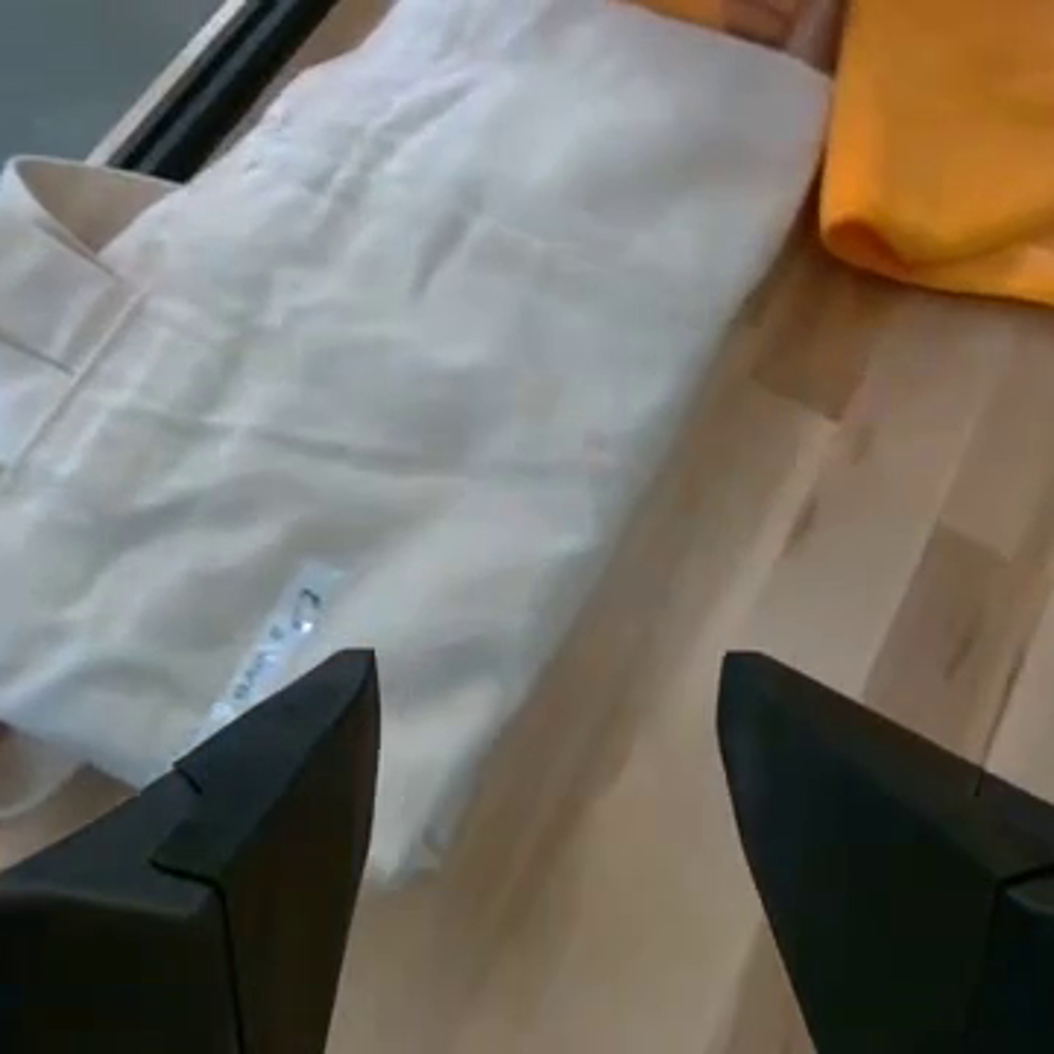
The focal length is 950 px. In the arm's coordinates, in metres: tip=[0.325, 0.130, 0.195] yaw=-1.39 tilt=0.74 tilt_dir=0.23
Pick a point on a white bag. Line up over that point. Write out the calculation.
White bag: pixel (411, 382)
Going straight down, the gripper lands at: (538, 844)
Gap right in the picture ≈ -0.038 m
Gap up in the picture ≈ 0.140 m
Picture right, in the arm's axes = (cos(yaw), sin(yaw)) = (cos(-1.39), sin(-1.39)) = (0.180, -0.984)
Picture up, in the arm's axes = (-sin(yaw), cos(yaw)) = (0.984, 0.180)
Move = gap right × picture right + gap up × picture up = -0.038 × (0.180, -0.984) + 0.140 × (0.984, 0.180) = (0.131, 0.063) m
New position = tip + move = (0.325, 0.130) + (0.131, 0.063) = (0.456, 0.193) m
Distance to move = √(0.131² + 0.063²) = 0.145 m
Lined up to begin with (within 0.02 m)? 0.145 ≥ 0.02, so no
